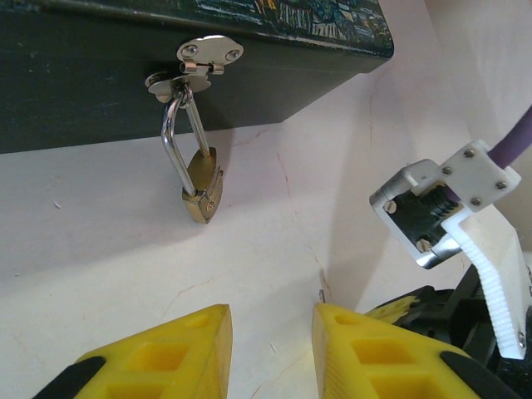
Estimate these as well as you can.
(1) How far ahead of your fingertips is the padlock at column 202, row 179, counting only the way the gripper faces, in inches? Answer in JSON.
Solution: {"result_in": 2.6}
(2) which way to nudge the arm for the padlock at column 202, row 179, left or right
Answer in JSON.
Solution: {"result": "left"}
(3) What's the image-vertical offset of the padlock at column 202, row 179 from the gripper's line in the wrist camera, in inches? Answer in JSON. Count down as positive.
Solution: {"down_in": -0.6}
